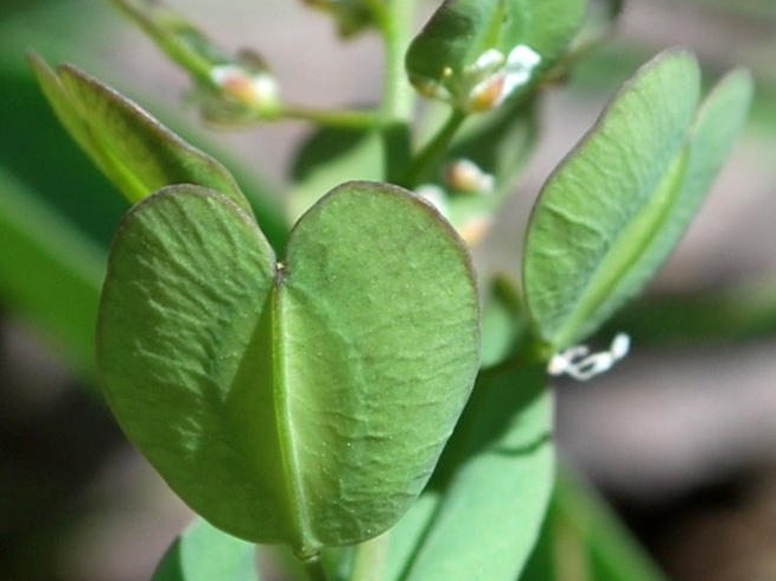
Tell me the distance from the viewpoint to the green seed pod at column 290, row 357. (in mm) 72 millimetres.
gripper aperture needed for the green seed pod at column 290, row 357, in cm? 1.2 centimetres.
